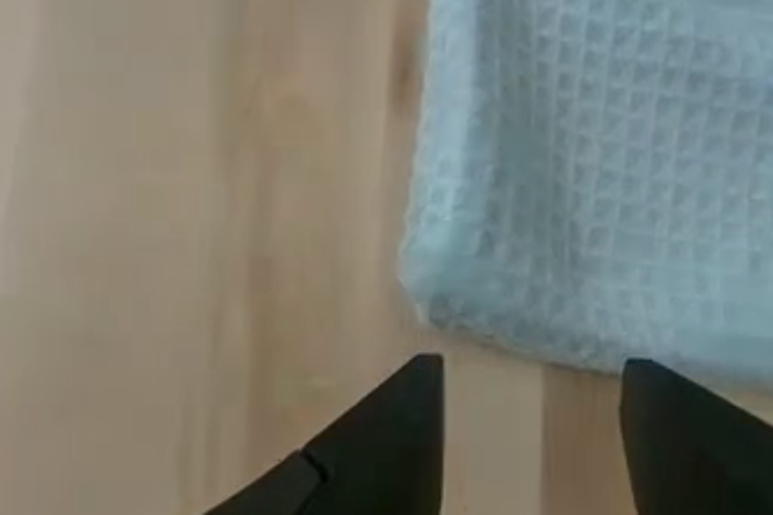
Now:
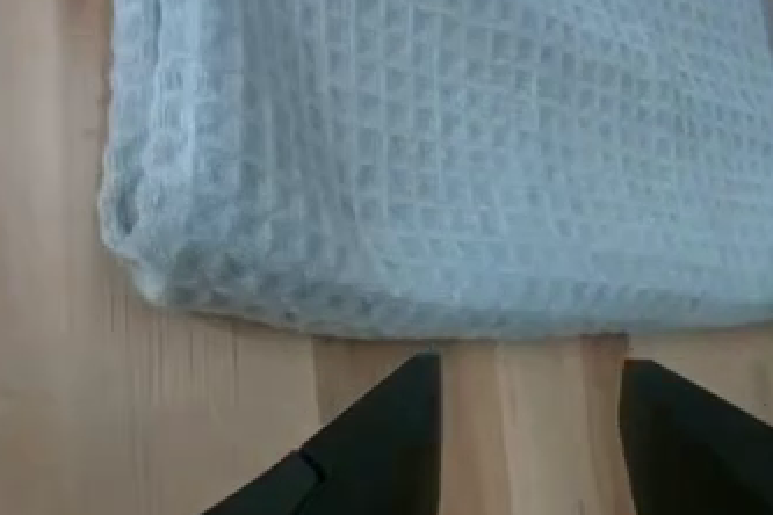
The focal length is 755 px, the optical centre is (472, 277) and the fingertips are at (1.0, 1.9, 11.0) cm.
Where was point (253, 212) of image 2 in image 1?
[488, 268]
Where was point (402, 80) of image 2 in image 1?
[641, 157]
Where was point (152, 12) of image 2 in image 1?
[440, 116]
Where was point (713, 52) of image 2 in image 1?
out of view
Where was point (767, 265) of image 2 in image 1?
out of view
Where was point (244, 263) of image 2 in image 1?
[479, 304]
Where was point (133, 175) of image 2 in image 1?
[417, 235]
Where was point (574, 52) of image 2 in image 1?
out of view
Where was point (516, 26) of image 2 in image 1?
[760, 104]
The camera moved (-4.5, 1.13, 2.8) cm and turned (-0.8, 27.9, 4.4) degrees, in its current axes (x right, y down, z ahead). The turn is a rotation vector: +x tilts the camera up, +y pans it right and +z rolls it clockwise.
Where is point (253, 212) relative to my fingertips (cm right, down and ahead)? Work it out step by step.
Match in image 1: (488, 268)
Lens distortion: small
With the camera's turn undone = (488, 268) rotated by (0.8, -27.9, -4.4) degrees = (92, 270)
Shift in x = 92 - 253 = -161 px
Pixels from centre = 92 - 472 = -380 px
Depth = (focal length · move right - pixels from centre · move ahead) / shift = (755 · (-4.5) - (-380) · 2.8) / (-161) = (-3397.5 - (-1064)) / (-161) = -2333.5 / (-161) = 14.5 cm
Right of the camera = (x - centre x) · depth / focal length = (253 - 472) · 14.5 / 755 = -4.2 cm
Down from the camera = (y - centre y) · depth / focal length = (212 - 277) · 14.5 / 755 = -1.2 cm
Offset = (right, down, depth) - fingertips = (-4.2, -1.2, 14.5) - (1.0, 1.9, 11.0) = (-5.2, -3.1, 3.5) cm
If I closed now, would that point be between the fingertips? no
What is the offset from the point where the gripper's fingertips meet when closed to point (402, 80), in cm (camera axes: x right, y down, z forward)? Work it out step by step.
Match in image 1: (641, 157)
Lens distortion: small
With the camera's turn undone = (641, 157) rotated by (0.8, -27.9, -4.4) degrees = (255, 146)
Shift in x = 255 - 402 = -147 px
Pixels from centre = 255 - 472 = -217 px
Depth = (focal length · move right - pixels from centre · move ahead) / shift = (755 · (-4.5) - (-217) · 2.8) / (-147) = (-3397.5 - (-607.6)) / (-147) = -2789.9 / (-147) = 19.0 cm
Right of the camera = (x - centre x) · depth / focal length = (402 - 472) · 19.0 / 755 = -1.8 cm
Down from the camera = (y - centre y) · depth / focal length = (80 - 277) · 19.0 / 755 = -5.0 cm
Offset = (right, down, depth) - fingertips = (-1.8, -5.0, 19.0) - (1.0, 1.9, 11.0) = (-2.8, -6.9, 8.0) cm
If I closed now, would that point be between the fingertips? no
